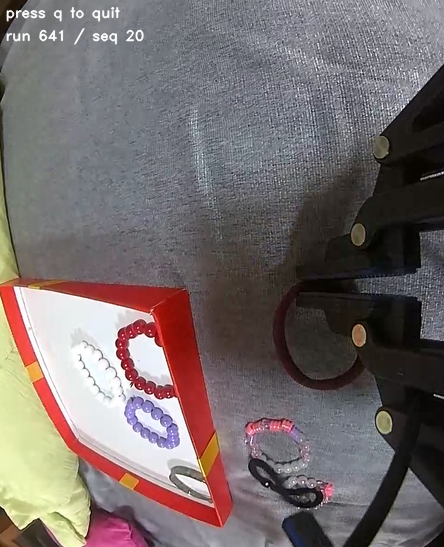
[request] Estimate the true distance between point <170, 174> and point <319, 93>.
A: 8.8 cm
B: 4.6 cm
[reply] A
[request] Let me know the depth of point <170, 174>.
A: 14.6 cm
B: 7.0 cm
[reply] A
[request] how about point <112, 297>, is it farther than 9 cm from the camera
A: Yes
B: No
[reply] A
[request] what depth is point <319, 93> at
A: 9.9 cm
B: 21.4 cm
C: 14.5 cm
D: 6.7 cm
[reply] A
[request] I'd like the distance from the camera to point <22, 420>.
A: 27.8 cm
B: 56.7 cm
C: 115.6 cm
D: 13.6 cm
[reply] A
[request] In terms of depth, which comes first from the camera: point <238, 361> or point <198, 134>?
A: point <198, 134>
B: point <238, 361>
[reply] A
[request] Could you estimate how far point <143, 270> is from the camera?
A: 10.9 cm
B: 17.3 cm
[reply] B
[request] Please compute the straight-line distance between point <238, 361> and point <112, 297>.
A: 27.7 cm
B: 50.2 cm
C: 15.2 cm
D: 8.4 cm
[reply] D
